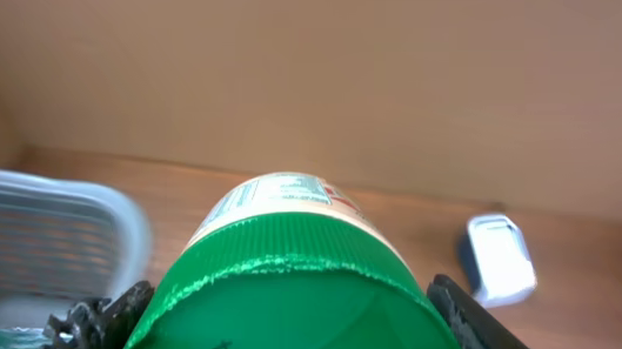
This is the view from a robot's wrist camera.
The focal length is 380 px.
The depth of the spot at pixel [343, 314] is 7.0 cm.
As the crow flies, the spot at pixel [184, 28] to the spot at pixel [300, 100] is 19.0 cm.
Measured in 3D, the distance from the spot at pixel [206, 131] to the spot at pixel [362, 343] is 60.2 cm.
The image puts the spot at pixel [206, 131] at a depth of 63.4 cm.
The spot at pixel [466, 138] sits 61.9 cm from the camera.
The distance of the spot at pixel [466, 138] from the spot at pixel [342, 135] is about 19.8 cm.
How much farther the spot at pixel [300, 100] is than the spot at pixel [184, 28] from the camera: 8.4 cm.
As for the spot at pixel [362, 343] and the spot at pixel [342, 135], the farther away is the spot at pixel [342, 135].
